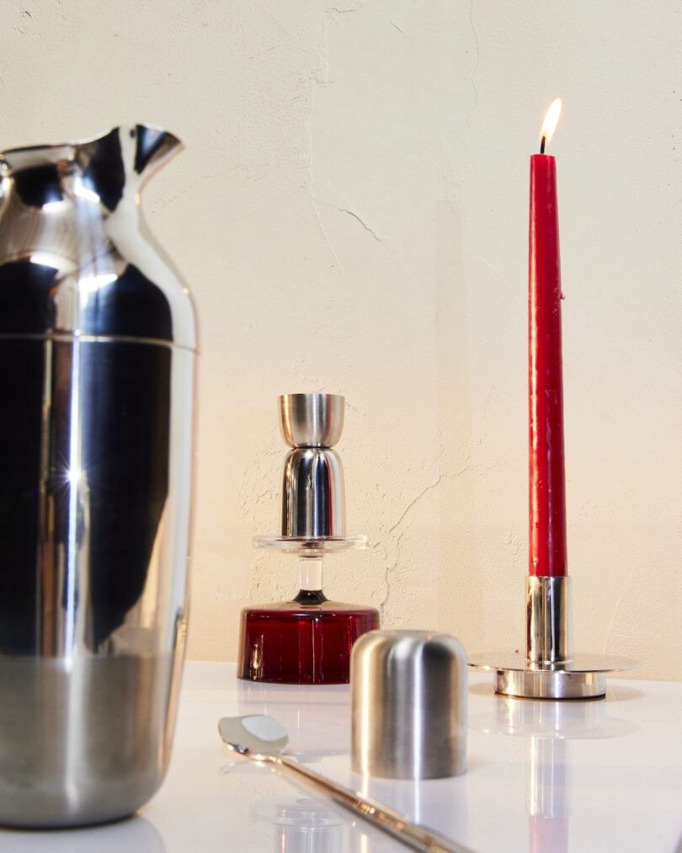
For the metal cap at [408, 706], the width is 5.0 cm.
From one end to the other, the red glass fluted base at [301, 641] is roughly 9.1 cm.
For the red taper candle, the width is 1.9 cm.
